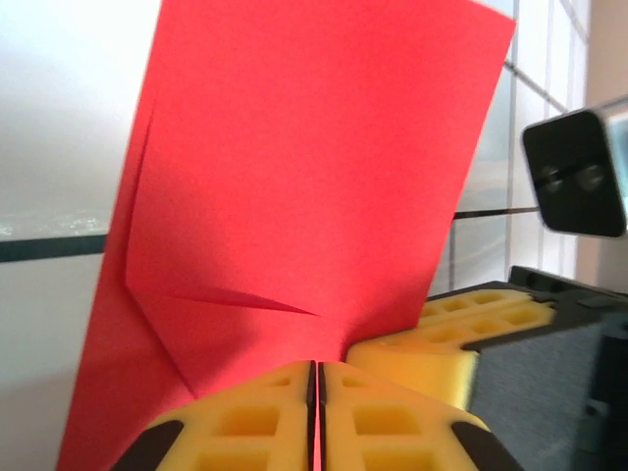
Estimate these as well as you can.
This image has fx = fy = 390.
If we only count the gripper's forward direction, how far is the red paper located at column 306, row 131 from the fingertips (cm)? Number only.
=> 3.6
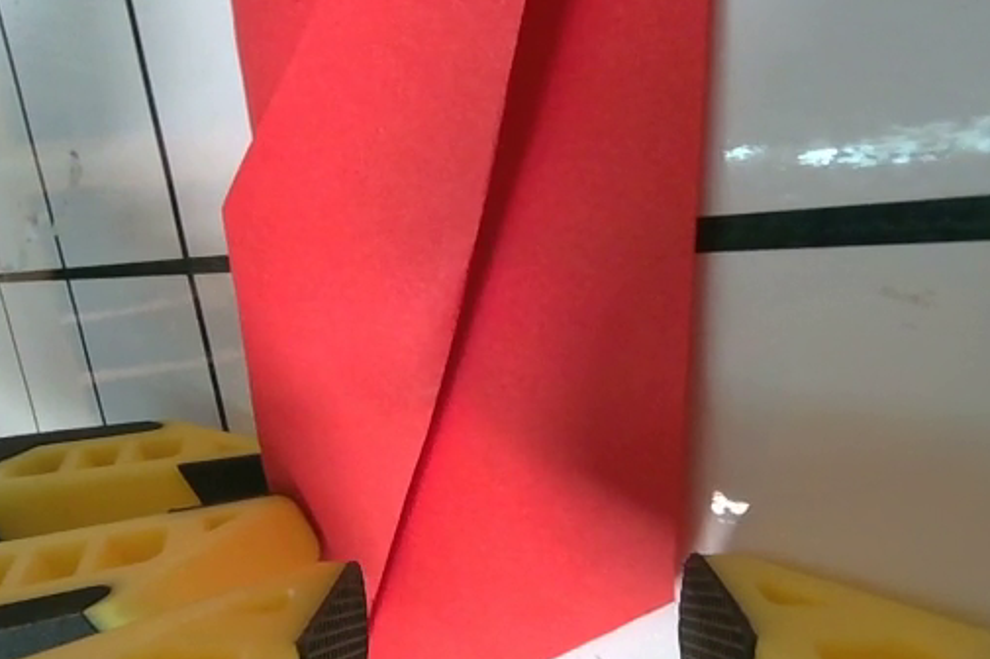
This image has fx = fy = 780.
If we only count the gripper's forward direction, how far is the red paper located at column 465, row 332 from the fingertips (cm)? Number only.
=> 3.3
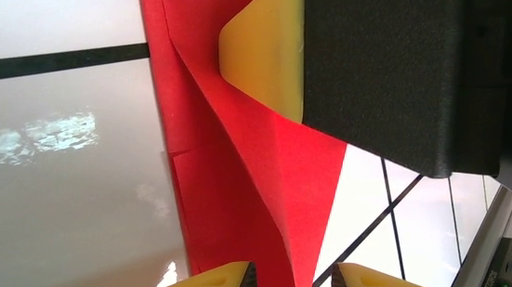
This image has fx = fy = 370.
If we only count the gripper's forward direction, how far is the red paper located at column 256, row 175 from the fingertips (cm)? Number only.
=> 3.8
